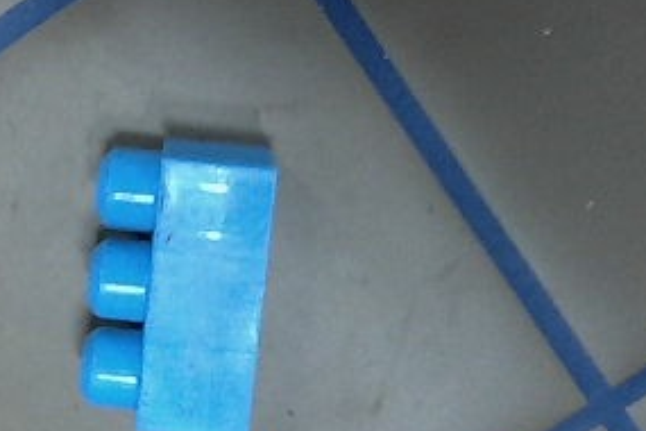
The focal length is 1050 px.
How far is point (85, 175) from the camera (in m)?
0.360
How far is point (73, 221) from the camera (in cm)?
36.2
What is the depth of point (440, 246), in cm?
37.2
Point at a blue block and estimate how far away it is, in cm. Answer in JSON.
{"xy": [191, 282], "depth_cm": 33.5}
